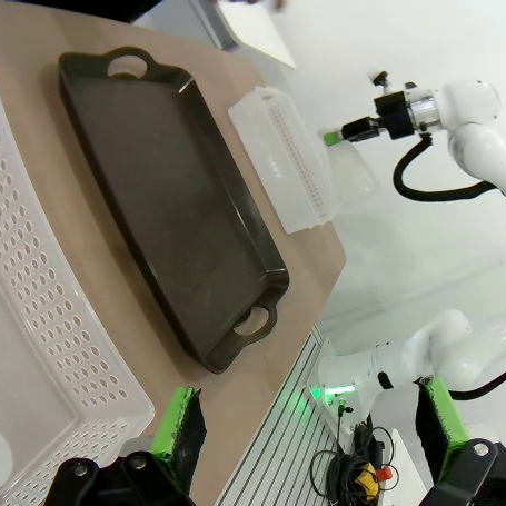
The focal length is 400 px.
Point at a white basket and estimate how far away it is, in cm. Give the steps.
Pixel: (289, 160)
Edge pixels: (255, 88), (321, 224)
Span in the image = sqrt((321 - 255)**2 + (224 - 88)**2) = 151 px
True span ~ 28.5 cm
Distance from the camera = focal length * true span / span in the image = 400 * 28.5 / 151 = 75.5 cm
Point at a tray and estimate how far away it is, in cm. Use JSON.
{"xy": [176, 194], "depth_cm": 49.5}
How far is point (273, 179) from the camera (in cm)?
74.6
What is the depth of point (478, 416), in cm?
169.8
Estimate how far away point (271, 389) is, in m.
0.556
